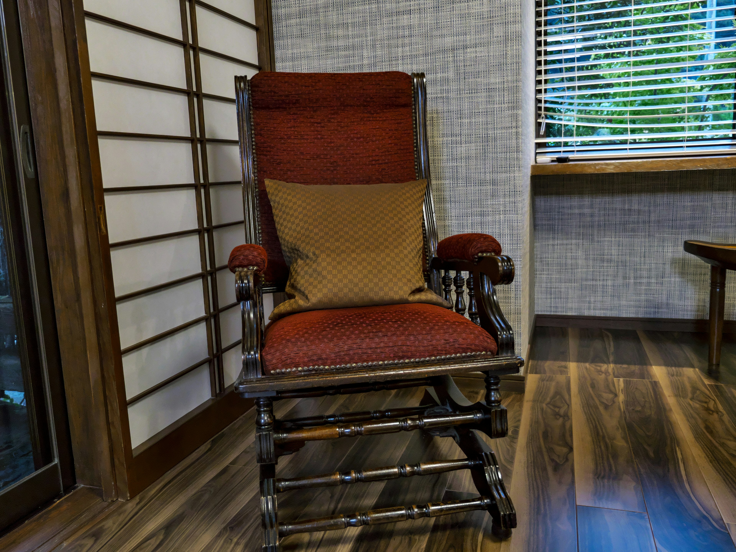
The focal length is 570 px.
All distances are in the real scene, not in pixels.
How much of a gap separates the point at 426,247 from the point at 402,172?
23 centimetres

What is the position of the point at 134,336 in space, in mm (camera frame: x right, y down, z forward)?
(-594, 154, 1443)

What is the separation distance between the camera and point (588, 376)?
6.94 ft

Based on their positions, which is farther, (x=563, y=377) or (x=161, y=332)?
(x=563, y=377)

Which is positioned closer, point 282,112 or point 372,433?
point 372,433

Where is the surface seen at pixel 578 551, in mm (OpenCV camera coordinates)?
(414, 543, 1119)

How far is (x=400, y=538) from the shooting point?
3.92 ft

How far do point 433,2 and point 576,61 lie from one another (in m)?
1.01

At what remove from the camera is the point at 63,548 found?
1.18m

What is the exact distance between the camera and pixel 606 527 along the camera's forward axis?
1.19 metres

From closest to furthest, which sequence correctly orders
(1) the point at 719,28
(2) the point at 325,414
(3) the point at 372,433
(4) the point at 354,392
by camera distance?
(3) the point at 372,433 → (4) the point at 354,392 → (2) the point at 325,414 → (1) the point at 719,28

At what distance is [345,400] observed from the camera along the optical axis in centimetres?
197

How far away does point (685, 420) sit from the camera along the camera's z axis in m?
1.70

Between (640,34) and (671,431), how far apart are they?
6.00 feet

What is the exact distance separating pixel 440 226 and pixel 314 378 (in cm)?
112

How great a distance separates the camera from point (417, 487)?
54.7 inches

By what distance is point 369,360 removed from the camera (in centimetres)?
111

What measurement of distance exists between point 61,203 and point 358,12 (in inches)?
49.4

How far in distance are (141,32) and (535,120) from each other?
180 cm

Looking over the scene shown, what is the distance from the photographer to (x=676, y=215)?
2605 mm

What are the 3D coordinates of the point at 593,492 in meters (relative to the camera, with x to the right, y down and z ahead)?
(0.53, 0.51, 1.33)

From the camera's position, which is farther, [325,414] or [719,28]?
[719,28]

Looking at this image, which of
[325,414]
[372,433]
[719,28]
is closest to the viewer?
[372,433]
